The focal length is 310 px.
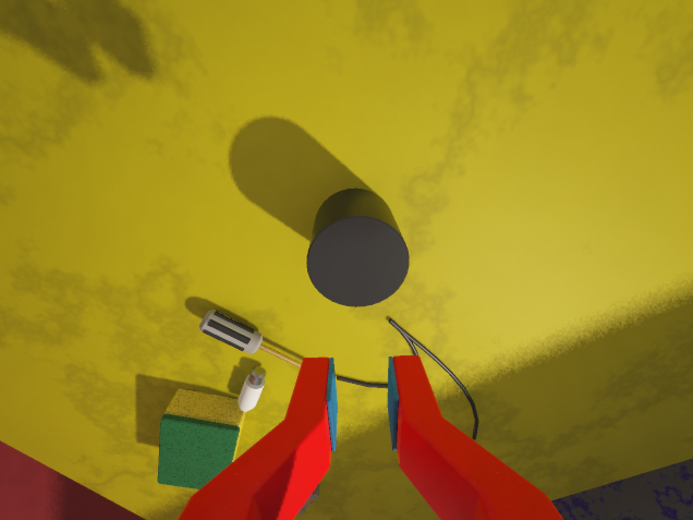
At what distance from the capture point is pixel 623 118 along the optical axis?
199 millimetres

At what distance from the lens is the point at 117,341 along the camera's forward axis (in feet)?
0.907

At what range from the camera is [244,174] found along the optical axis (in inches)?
8.34

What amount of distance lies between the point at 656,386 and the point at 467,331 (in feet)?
0.708

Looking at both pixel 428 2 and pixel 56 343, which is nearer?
pixel 428 2

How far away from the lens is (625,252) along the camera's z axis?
24.4 cm

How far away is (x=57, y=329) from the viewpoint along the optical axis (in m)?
0.269

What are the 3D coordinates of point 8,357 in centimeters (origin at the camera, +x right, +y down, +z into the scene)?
(-30.8, 8.8, 28.3)

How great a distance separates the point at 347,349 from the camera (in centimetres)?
28.5

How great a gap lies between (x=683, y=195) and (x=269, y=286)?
0.313 meters

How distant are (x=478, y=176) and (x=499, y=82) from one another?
56 mm

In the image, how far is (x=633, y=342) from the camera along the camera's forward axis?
286 millimetres

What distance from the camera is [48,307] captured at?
259 millimetres

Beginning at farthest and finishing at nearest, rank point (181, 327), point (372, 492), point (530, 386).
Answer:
point (372, 492), point (530, 386), point (181, 327)

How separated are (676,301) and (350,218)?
0.992 feet

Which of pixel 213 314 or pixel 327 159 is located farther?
pixel 213 314

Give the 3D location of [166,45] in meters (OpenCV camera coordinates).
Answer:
(-0.104, -0.123, 0.178)
